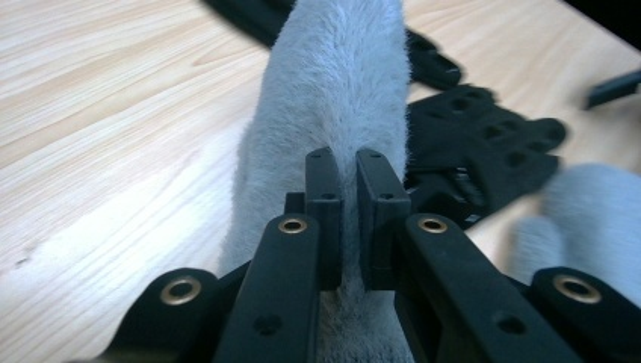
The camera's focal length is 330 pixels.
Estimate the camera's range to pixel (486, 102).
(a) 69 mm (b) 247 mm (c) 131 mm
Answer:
b
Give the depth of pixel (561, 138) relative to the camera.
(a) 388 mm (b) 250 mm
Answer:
b
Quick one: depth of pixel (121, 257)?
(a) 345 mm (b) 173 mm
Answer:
b
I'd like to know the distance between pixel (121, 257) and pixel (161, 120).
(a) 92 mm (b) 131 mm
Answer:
a
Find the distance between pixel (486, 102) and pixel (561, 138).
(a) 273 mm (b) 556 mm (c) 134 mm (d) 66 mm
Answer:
d
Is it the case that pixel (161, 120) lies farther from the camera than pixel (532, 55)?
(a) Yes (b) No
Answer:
b
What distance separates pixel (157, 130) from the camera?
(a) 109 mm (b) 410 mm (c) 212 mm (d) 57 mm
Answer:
c
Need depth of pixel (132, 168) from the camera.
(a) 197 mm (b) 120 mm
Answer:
a
